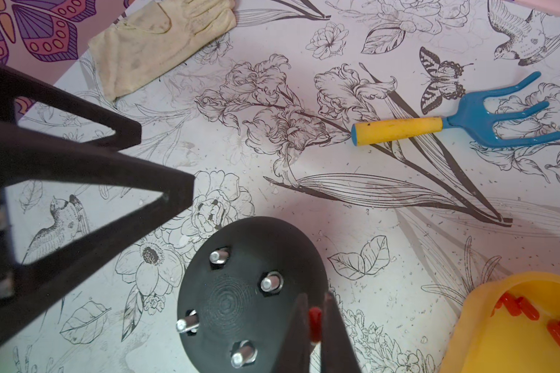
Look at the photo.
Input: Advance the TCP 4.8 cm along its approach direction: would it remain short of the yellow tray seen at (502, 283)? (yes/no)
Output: yes
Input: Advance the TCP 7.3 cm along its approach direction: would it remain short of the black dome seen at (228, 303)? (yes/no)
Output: no
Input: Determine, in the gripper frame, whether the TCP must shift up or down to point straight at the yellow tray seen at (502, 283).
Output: down
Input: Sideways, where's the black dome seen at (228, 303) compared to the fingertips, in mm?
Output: 54 mm left
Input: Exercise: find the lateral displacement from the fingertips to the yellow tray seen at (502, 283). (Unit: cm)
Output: 14.2 cm right
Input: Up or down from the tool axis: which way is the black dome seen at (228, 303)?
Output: down
